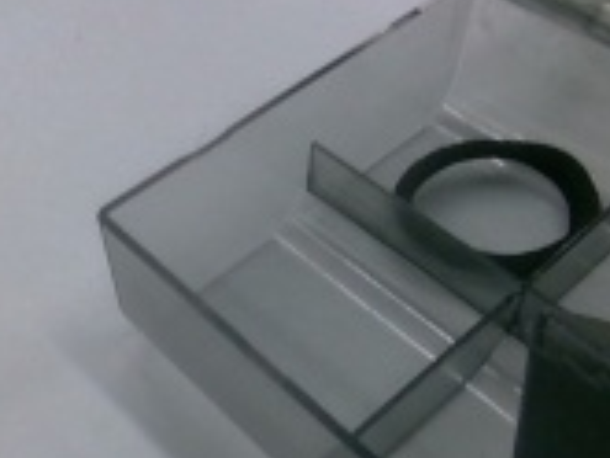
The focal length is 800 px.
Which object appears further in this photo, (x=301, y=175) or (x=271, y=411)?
(x=301, y=175)

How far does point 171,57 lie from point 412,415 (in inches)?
5.80

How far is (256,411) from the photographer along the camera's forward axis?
0.15 meters

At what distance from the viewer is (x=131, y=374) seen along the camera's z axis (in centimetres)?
18.1

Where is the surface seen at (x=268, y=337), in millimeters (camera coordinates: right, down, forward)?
(-9, 26, 188)

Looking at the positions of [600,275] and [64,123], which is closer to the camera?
[600,275]

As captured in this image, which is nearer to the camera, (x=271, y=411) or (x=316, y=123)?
(x=271, y=411)

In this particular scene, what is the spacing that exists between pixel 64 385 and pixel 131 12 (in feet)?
0.48

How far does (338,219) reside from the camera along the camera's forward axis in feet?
0.69

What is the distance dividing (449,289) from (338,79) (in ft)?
0.18

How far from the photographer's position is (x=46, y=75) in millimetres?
252

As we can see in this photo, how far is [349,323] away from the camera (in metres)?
0.19

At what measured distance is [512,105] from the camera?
0.23 m

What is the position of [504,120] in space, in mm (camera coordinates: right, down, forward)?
(52, -29, 232)

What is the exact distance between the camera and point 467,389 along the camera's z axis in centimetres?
18.0

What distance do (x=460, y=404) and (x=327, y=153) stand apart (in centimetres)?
6.4

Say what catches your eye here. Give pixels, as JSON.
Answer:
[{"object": "black ring", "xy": [493, 201]}]

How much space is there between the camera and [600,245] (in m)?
0.20
